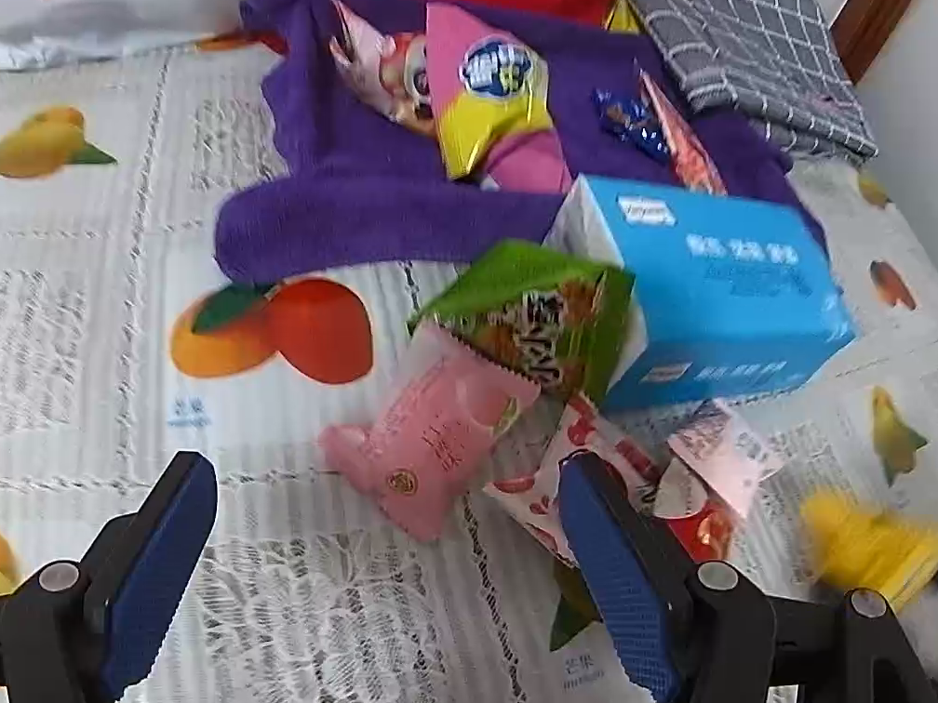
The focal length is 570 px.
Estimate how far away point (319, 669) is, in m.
0.16
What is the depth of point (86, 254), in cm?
23.4
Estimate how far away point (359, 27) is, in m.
0.28
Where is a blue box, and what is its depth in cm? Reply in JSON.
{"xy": [741, 310], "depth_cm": 20.6}
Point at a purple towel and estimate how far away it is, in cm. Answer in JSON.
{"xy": [363, 192], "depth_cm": 23.5}
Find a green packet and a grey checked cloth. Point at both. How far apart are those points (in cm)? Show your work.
Green packet: at (529, 306), depth ~ 20.8 cm
Grey checked cloth: at (741, 33), depth ~ 42.6 cm
Gap across the image ~ 39.3 cm
Depth gap = 42.6 - 20.8 = 21.8 cm
Distance = sqrt(gap across the image**2 + depth gap**2) = sqrt(39.3**2 + 21.8**2) = 44.9 cm
